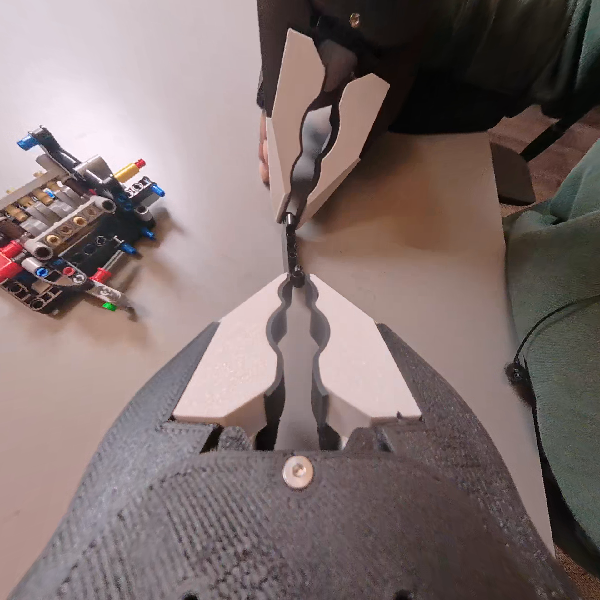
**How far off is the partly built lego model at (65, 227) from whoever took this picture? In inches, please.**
5.5 in

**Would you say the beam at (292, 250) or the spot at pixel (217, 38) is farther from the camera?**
the spot at pixel (217, 38)

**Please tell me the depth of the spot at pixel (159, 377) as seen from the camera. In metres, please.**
0.074 m

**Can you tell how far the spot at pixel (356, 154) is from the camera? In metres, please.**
0.165 m

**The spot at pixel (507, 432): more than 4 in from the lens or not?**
yes

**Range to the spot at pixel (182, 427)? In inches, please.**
2.4 in

